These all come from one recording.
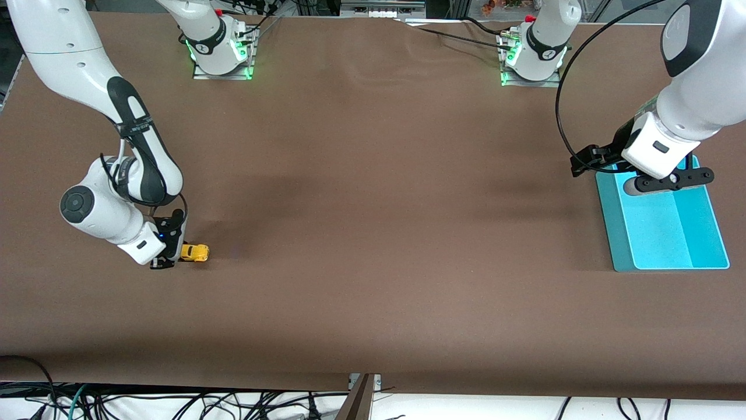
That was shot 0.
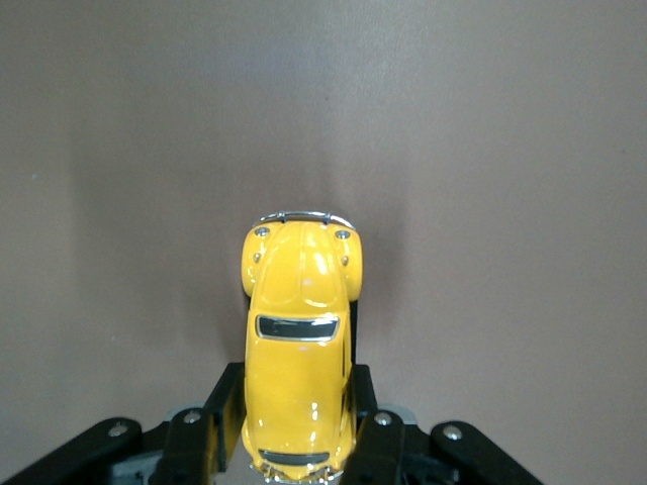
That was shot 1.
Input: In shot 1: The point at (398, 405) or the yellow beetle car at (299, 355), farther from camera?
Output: the point at (398, 405)
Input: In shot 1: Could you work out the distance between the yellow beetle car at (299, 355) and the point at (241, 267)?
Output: 4.9 cm
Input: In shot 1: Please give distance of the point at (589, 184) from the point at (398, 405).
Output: 13.0 cm
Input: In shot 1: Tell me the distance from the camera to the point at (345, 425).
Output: 14.6 cm
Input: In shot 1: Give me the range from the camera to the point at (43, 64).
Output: 15.8 cm
